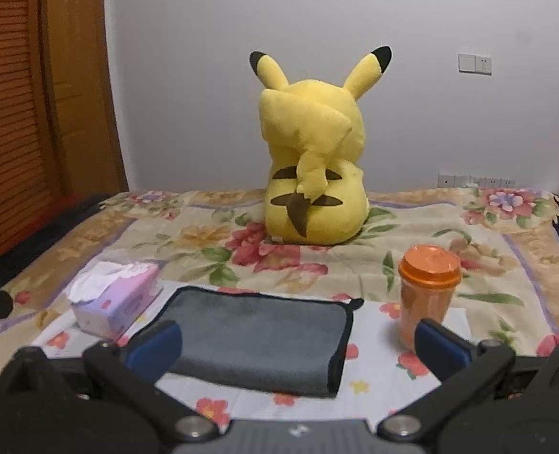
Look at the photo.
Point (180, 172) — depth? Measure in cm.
Depth: 196.3 cm.
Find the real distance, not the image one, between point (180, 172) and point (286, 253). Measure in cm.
roughly 139.6 cm
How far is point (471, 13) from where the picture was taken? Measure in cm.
Point (471, 13) sits about 124.7 cm away.
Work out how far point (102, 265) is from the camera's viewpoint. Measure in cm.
Estimated at 56.7 cm.
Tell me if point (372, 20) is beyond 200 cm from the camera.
Nope
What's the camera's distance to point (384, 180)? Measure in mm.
Its depth is about 1709 mm.
